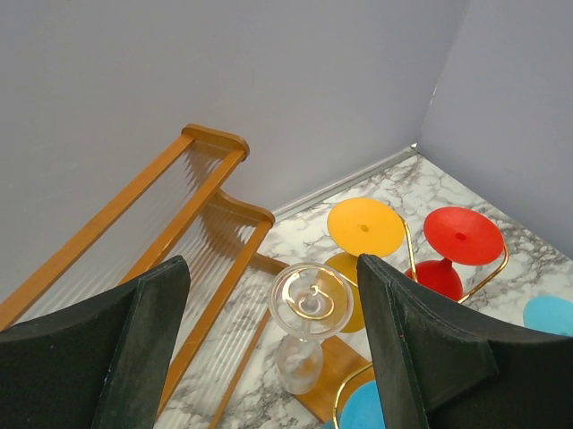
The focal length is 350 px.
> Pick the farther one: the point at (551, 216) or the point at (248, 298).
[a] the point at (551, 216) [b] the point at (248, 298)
a
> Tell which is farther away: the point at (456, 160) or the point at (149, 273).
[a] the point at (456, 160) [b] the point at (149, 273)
a
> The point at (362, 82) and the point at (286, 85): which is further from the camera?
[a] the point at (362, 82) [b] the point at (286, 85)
a
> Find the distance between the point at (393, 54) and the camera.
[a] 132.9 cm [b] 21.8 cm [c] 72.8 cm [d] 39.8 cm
c
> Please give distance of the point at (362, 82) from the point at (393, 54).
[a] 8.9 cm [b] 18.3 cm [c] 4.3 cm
a
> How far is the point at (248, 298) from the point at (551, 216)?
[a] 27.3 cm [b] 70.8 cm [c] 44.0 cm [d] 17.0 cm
b
